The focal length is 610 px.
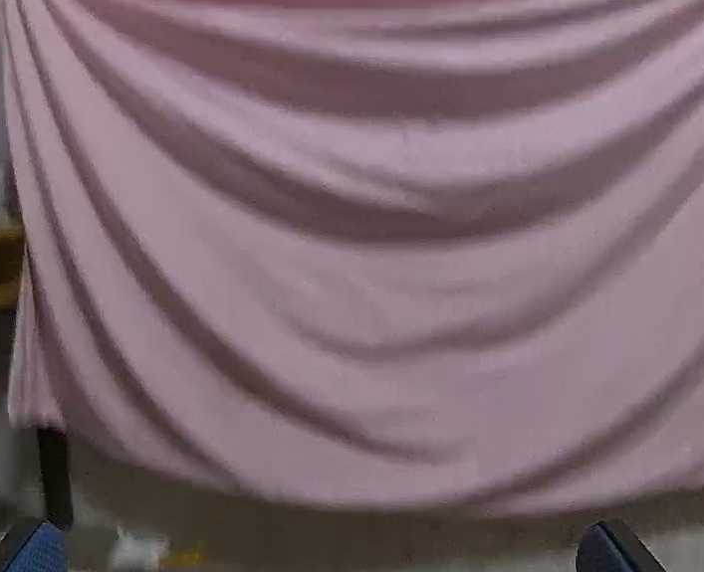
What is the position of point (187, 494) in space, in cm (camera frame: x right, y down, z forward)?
(-34.3, 43.5, 119.6)

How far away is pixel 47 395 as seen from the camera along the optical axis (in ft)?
3.71

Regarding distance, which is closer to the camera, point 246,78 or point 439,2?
point 439,2

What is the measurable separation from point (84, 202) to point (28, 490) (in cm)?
75.8

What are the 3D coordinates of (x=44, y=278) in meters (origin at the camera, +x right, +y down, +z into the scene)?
(-0.591, -0.025, 1.077)

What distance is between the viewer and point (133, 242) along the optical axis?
1053mm

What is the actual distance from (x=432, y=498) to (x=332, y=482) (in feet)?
0.57

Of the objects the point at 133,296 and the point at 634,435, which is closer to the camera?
the point at 634,435

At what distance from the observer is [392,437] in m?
0.98

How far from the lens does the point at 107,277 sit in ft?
3.48

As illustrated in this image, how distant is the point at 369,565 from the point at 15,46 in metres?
1.30

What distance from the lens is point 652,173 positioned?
0.91 meters

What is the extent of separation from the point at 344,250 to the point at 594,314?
429 mm

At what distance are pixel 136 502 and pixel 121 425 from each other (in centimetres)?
26.8

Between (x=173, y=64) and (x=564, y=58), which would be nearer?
(x=564, y=58)

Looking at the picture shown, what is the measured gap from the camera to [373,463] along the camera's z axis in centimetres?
99.2

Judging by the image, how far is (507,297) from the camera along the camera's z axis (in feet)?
3.18

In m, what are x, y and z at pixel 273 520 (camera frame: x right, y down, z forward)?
(-0.155, 0.471, 1.159)

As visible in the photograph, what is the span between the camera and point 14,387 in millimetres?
1087

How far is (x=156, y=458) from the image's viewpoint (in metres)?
1.06

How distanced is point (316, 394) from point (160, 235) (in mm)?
393
